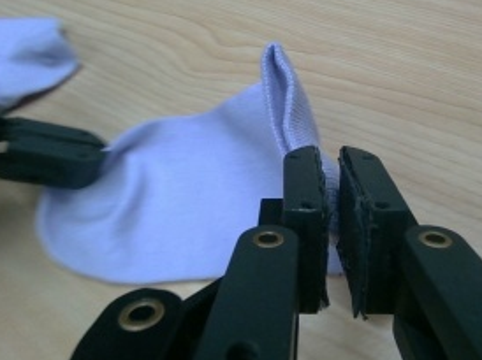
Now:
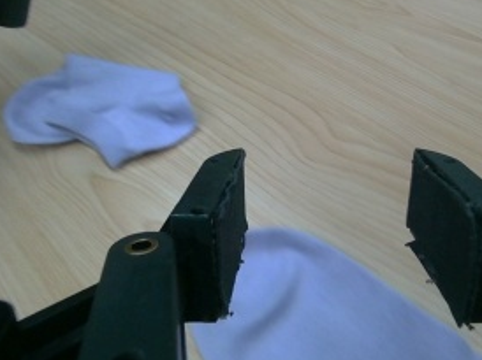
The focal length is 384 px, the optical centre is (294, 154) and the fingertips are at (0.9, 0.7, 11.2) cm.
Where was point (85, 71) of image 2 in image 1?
out of view
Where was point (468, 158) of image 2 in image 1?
[358, 36]
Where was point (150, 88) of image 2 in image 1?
[24, 35]
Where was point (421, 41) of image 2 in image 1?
out of view
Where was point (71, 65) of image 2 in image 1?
out of view
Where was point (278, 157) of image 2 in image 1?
[163, 75]
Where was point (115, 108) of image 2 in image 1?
out of view
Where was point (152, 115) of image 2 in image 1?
[30, 61]
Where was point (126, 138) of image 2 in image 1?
[2, 87]
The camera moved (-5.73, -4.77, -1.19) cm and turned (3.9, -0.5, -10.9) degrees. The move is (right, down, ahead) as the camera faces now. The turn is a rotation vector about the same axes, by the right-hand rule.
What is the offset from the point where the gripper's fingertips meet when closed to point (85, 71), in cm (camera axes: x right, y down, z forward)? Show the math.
In image 1: out of view, so can't triangulate
Depth ≈ 28.2 cm
Right of the camera ≈ -15.5 cm
Down from the camera ≈ -6.2 cm
Offset = (right, down, depth) − fingertips = (-15.5, -6.2, 28.2) − (0.9, 0.7, 11.2) = (-16.4, -6.9, 17.0) cm
Would the fingertips close on that exact spot? no
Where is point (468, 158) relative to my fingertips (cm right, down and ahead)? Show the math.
In image 1: (358, 36)
Lens distortion: small
Without the rotation = (358, 36) rotated by (-3.9, 0.5, 10.9) degrees = (379, 78)
Disparity in x = 379 − 468 = -89 px
Pixels from centre = 379 − 294 = 85 px
Depth = (focal length × move right − pixels from centre × move ahead) ÷ disparity = (384 × (-5.73) − 85 × (-1.19)) ÷ (-89) = (-2200.32 − (-101.15)) ÷ (-89) = -2099.17 ÷ (-89) = 23.6 cm
Right of the camera = (x − centre x) × depth ÷ focal length = (468 − 294) × 23.6 ÷ 384 = 10.7 cm
Down from the camera = (y − centre y) × depth ÷ focal length = (158 − 154) × 23.6 ÷ 384 = 0.2 cm
Offset = (right, down, depth) − fingertips = (10.7, 0.2, 23.6) − (0.9, 0.7, 11.2) = (9.8, -0.5, 12.4) cm
Would the fingertips close on that exact spot? no
